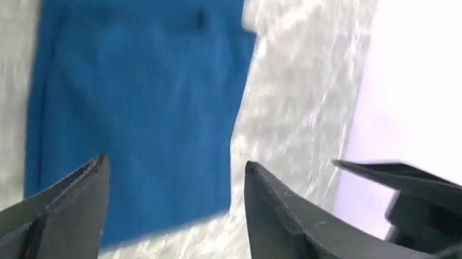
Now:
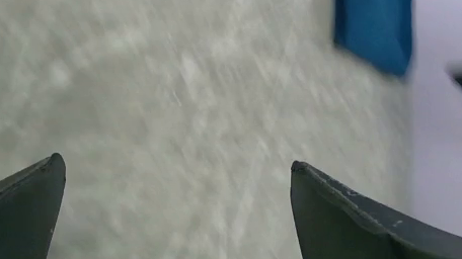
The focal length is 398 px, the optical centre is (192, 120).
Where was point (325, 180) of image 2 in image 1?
on the gripper
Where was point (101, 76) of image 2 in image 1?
hidden
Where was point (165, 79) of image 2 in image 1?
hidden
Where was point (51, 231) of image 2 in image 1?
on the gripper
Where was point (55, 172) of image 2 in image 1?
on the gripper
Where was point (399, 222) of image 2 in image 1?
on the gripper
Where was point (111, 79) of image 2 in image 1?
hidden
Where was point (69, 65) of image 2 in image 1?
out of view
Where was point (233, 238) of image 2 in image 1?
out of view
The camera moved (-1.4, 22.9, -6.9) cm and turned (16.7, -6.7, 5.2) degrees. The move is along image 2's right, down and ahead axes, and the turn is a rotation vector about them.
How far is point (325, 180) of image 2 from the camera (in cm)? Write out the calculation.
Same point in image 1: it moves with the camera, so can't triangulate
Estimated depth ≈ 12.0 cm
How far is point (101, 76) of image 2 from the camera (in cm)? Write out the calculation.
Same point in image 1: hidden, so can't triangulate
Estimated depth ≈ 34.6 cm
